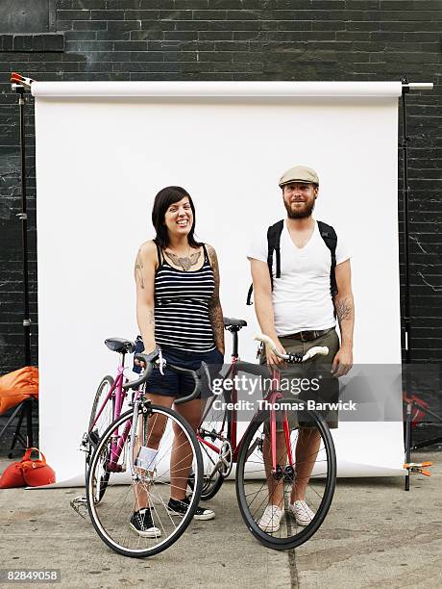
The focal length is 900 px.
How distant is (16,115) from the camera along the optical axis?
6938mm

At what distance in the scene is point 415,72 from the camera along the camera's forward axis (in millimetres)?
6941

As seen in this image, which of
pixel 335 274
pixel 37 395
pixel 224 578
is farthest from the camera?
pixel 37 395

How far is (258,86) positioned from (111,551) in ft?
9.88

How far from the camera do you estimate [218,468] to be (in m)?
5.22

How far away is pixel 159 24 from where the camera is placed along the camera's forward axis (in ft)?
22.7

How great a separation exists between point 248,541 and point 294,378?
2.96 feet

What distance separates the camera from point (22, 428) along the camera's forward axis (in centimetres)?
697

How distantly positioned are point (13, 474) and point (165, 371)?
5.20 ft

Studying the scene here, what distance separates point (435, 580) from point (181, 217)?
88.7 inches

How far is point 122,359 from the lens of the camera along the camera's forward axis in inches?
200

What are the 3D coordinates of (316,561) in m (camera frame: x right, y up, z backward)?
(0.47, -1.32, -4.43)

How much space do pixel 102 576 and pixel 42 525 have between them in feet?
3.11

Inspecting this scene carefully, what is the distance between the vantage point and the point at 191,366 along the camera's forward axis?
492 cm

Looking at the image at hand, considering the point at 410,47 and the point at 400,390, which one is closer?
the point at 400,390

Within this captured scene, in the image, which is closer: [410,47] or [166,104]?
[166,104]

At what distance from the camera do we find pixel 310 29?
692cm

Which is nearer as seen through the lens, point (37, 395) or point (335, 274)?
point (335, 274)

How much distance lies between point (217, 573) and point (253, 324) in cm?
199

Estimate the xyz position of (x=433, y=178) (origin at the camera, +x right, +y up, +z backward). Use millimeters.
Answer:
(1650, 898, -6945)

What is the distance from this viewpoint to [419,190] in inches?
273

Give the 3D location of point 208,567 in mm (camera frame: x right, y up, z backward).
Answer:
(-59, -1331, -4375)

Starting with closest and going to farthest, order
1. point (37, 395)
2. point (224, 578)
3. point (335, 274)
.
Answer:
1. point (224, 578)
2. point (335, 274)
3. point (37, 395)
